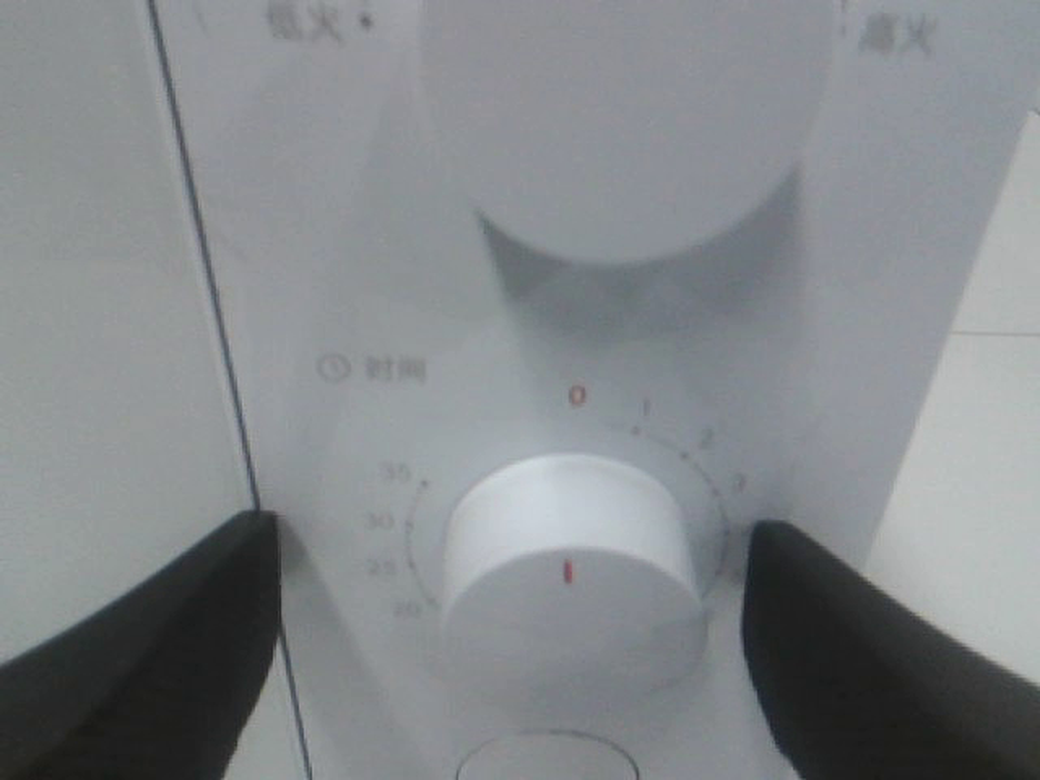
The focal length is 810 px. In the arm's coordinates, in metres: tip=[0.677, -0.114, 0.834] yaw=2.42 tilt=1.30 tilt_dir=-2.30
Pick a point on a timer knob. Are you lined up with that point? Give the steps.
Timer knob: at (569, 576)
Where the gripper would land if it went straight down: (521, 573)
Error right in the image: about 0.005 m
Error up in the image: about -0.012 m
Image right, in the arm's axes = (cos(yaw), sin(yaw)) = (cos(2.42), sin(2.42)) = (-0.751, 0.661)
Image up, in the arm's axes = (-sin(yaw), cos(yaw)) = (-0.661, -0.751)
Move = error right * image right + error up * image up = 0.005 * (-0.751, 0.661) + (-0.012) * (-0.661, -0.751) = (0.004, 0.012) m
New position = tip + move = (0.677, -0.114) + (0.004, 0.012) = (0.681, -0.102) m
Distance to move = sqrt(0.004^2 + 0.012^2) = 0.013 m
Lined up (within 0.02 m)? 0.013 < 0.02, so yes
